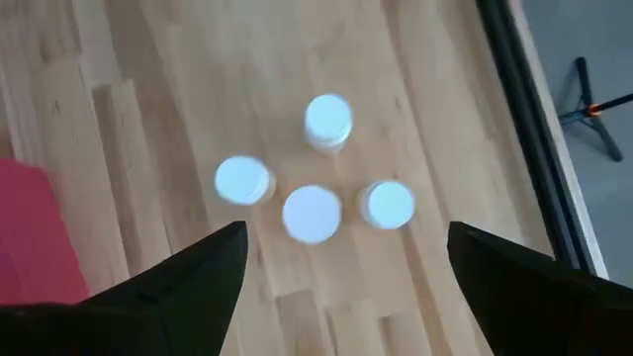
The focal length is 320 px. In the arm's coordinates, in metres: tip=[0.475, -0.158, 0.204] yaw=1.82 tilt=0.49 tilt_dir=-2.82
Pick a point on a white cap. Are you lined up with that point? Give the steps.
White cap: at (311, 214)
Where the gripper would land: (341, 225)
Gap right in the picture ≈ -0.024 m
Gap up in the picture ≈ 0.009 m
Picture right, in the arm's axes = (cos(yaw), sin(yaw)) = (cos(1.82), sin(1.82)) = (-0.247, 0.969)
Picture up, in the arm's axes = (-sin(yaw), cos(yaw)) = (-0.969, -0.247)
Move = gap right · picture right + gap up · picture up = -0.024 · (-0.247, 0.969) + 0.009 · (-0.969, -0.247) = (-0.003, -0.025) m
Target = tip + move = (0.475, -0.158) + (-0.003, -0.025) = (0.472, -0.183) m
Distance to move = √((-0.003)² + (-0.025)²) = 0.025 m
Lined up (within 0.02 m)? 0.025 ≥ 0.02, so no
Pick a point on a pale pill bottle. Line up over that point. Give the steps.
Pale pill bottle: at (328, 112)
Where the gripper would land: (341, 225)
Gap right in the picture ≈ -0.011 m
Gap up in the picture ≈ 0.088 m
Picture right, in the arm's axes = (cos(yaw), sin(yaw)) = (cos(1.82), sin(1.82)) = (-0.247, 0.969)
Picture up, in the arm's axes = (-sin(yaw), cos(yaw)) = (-0.969, -0.247)
Move = gap right · picture right + gap up · picture up = -0.011 · (-0.247, 0.969) + 0.088 · (-0.969, -0.247) = (-0.083, -0.032) m
Target = tip + move = (0.475, -0.158) + (-0.083, -0.032) = (0.392, -0.190) m
Distance to move = √((-0.083)² + (-0.032)²) = 0.089 m
Lined up before moving (within 0.02 m)? 0.089 ≥ 0.02, so no
